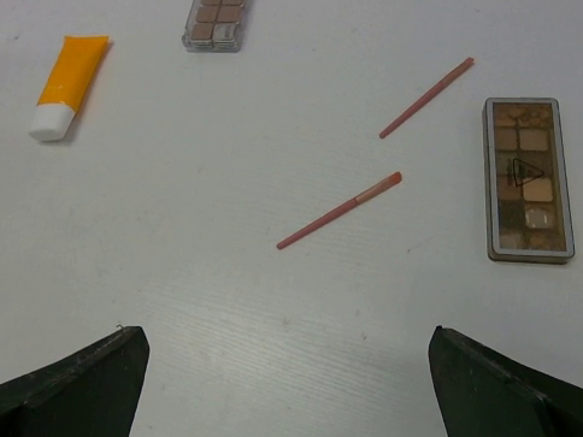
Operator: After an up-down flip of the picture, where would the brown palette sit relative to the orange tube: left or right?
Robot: right
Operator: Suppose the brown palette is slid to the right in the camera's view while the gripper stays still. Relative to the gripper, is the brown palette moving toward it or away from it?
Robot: away from it
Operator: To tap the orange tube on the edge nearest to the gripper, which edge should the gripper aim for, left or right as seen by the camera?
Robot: right
